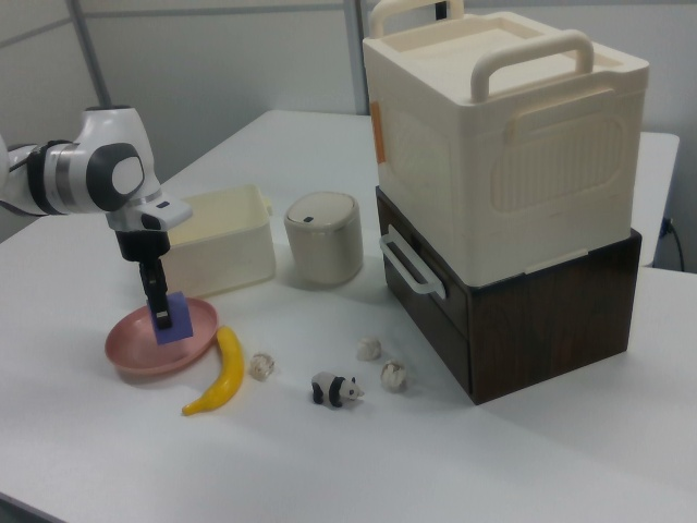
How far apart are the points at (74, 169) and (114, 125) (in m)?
0.10
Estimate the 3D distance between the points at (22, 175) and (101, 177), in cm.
11.0
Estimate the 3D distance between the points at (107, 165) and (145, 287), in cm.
21.2
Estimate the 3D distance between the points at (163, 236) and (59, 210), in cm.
17.1
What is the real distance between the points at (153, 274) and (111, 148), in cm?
21.7
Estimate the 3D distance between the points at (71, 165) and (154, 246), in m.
0.20
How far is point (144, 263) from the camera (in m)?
1.02
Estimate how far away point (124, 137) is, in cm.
92.6
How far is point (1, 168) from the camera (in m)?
0.68
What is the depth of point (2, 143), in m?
0.69
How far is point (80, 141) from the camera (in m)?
0.89
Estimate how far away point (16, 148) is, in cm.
90.8
